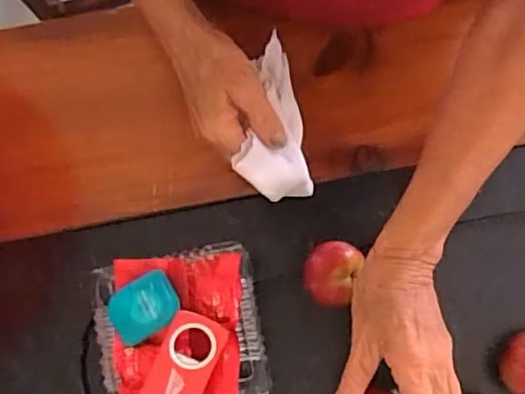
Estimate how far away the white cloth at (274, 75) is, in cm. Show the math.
Edges: (274, 29), (303, 197)
Actual size: about 12.8 cm
Size in the image = sqrt((303 - 274)^2 + (197 - 29)^2) = 170 px
Focal length: about 610 px
Depth = focal length * actual size / size in the image = 610 * 12.8 / 170 = 45.9 cm
